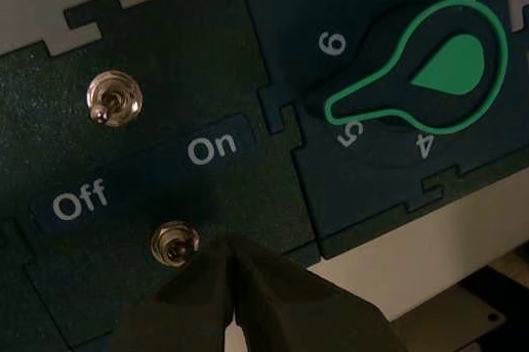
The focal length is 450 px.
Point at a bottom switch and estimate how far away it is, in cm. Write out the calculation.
Position in the image: (174, 244)
Edges: (158, 260), (190, 225)
Size in the image = sqrt((190 - 158)**2 + (260 - 225)**2) = 47 px
Physical size ~ 1.7 cm
Distance from the camera = focal length * physical size / size in the image = 450 * 1.7 / 47 = 16.3 cm
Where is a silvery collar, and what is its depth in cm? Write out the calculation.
Position in the image: (113, 99)
Edges: (86, 98), (143, 98)
Size in the image = 143 - 86 = 57 px
Physical size ~ 1.7 cm
Distance from the camera = focal length * physical size / size in the image = 450 * 1.7 / 57 = 13.4 cm
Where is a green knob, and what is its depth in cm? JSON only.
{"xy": [422, 81], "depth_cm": 13.8}
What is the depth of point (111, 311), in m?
0.159
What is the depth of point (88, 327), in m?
0.159
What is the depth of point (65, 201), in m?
0.145
